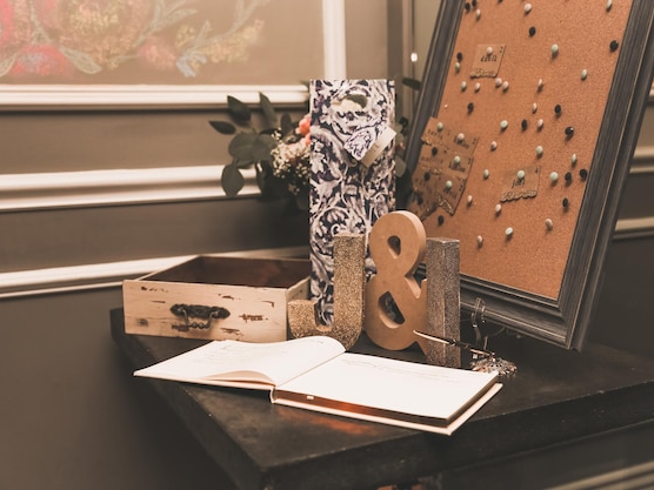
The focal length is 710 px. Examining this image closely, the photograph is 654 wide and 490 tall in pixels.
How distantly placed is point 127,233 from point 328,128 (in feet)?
1.75

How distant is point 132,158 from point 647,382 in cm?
106

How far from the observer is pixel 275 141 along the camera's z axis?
1424mm

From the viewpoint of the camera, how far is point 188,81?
1.53m

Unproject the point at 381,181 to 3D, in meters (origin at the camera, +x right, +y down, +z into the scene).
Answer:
(0.10, -0.11, 1.24)

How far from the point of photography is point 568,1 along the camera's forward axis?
106 centimetres

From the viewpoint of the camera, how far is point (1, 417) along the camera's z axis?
1.41 meters

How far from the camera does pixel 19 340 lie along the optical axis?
1422mm

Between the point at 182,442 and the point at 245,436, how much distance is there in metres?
0.81

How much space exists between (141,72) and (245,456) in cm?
98

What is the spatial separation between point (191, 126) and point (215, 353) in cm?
62

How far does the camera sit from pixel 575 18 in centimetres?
104

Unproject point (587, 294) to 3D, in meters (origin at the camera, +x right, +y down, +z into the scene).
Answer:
(0.34, 0.06, 0.93)

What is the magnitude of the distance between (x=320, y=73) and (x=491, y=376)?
94 cm

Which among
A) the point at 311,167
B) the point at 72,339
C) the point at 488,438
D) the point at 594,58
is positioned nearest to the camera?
the point at 488,438

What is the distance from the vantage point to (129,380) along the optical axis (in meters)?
1.51

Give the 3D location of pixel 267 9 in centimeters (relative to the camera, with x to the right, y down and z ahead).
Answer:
(-13, -52, 157)

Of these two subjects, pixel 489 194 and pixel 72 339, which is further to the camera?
pixel 72 339

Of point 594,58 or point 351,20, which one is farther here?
point 351,20

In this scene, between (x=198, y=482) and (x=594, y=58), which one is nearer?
(x=594, y=58)

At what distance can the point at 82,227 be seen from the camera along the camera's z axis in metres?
1.45

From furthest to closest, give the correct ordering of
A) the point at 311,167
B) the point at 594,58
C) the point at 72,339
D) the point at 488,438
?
the point at 72,339
the point at 311,167
the point at 594,58
the point at 488,438

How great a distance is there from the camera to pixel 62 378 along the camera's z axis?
146 cm
